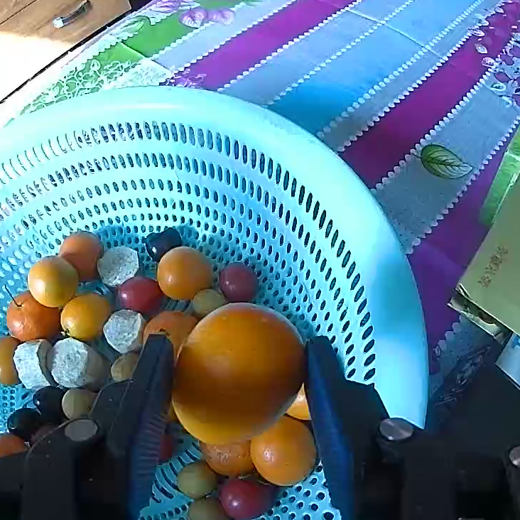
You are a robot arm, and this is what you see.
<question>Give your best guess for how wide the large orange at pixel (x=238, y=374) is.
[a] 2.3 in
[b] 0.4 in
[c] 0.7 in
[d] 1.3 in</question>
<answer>[d] 1.3 in</answer>
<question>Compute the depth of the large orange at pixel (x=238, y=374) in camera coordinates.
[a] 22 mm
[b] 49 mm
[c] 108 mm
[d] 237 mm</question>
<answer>[c] 108 mm</answer>
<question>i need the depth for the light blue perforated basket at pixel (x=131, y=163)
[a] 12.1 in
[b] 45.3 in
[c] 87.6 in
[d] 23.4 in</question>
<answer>[a] 12.1 in</answer>
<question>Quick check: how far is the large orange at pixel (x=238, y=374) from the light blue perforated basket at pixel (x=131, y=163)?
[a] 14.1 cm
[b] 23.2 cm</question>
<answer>[b] 23.2 cm</answer>
